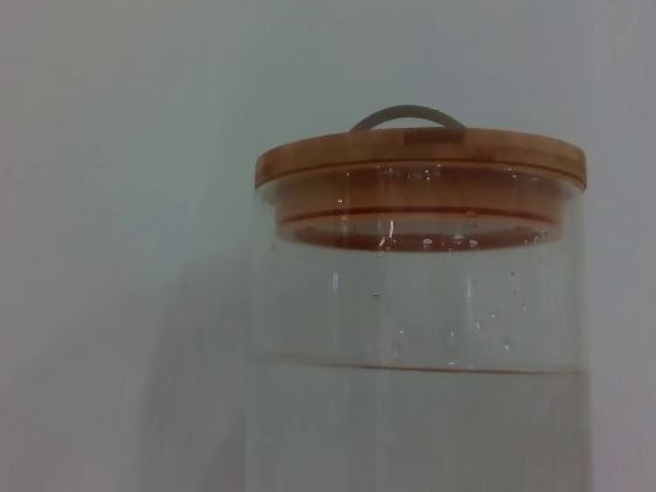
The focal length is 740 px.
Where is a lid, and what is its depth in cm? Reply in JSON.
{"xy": [452, 186], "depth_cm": 27.8}
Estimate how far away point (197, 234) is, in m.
0.433
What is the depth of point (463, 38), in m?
0.482
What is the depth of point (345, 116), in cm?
46.1
